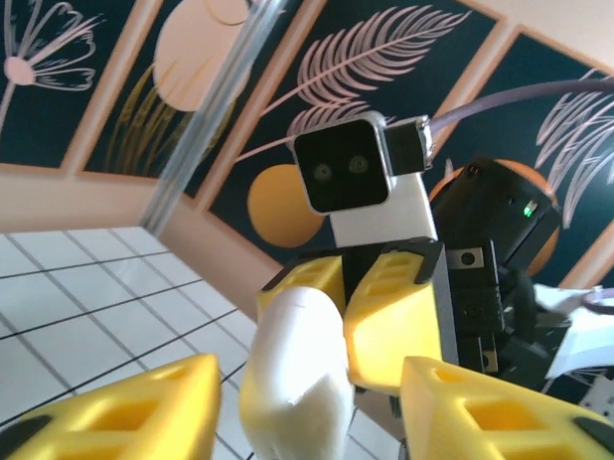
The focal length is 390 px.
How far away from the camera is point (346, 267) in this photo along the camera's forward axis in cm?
17.8

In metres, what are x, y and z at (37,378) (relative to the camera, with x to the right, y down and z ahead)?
(-0.297, 0.163, 0.424)

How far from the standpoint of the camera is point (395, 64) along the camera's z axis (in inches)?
29.80

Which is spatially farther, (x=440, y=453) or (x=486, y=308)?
(x=486, y=308)

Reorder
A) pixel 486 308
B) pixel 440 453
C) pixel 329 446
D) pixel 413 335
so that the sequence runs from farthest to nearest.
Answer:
1. pixel 486 308
2. pixel 413 335
3. pixel 329 446
4. pixel 440 453

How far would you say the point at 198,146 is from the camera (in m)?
0.88

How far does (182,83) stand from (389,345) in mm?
766

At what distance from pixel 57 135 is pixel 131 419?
65.9cm

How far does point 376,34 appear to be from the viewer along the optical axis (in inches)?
30.08

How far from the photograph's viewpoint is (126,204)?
0.83 metres

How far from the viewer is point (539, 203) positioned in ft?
0.75

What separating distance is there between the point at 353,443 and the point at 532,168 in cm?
56.8

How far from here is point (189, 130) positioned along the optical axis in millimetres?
856

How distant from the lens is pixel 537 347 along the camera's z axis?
0.26 metres

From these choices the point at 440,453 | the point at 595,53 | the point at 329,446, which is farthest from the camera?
the point at 595,53

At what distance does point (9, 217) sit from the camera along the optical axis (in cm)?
60.7

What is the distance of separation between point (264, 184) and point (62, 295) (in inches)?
17.15

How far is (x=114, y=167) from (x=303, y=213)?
1.235 feet

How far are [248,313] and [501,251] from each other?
0.70m

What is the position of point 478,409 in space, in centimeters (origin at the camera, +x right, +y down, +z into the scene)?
(3.1, 3.2, 7.0)

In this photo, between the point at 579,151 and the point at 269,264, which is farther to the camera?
the point at 269,264

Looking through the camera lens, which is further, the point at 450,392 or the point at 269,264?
the point at 269,264

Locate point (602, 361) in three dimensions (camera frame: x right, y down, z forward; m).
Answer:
(0.235, 0.104, 0.310)
